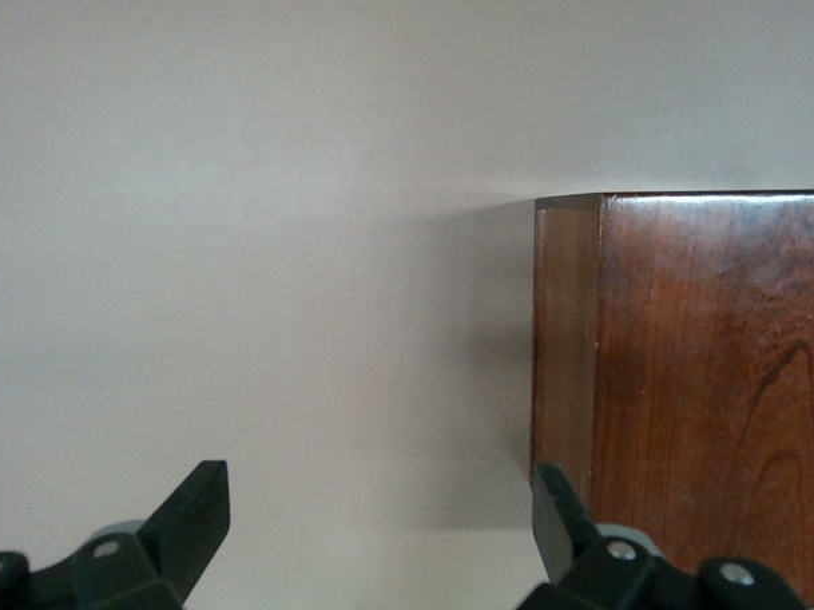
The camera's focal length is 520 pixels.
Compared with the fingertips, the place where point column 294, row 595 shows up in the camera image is lower.
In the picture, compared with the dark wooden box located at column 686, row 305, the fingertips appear lower.
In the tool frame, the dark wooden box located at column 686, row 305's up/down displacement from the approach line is 3.4 cm up.
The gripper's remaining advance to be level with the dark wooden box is 22.9 cm.
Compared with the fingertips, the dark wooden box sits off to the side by 21.6 cm to the right.
